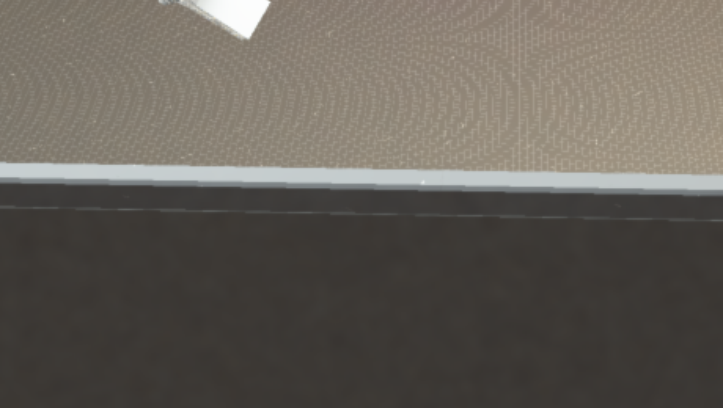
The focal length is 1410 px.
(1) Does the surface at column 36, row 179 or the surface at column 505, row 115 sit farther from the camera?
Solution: The surface at column 505, row 115.
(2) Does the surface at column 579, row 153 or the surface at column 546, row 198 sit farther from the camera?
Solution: The surface at column 579, row 153.
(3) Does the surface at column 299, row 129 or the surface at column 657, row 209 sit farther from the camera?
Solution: The surface at column 299, row 129.
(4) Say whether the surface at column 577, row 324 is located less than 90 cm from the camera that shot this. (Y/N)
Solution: Y.
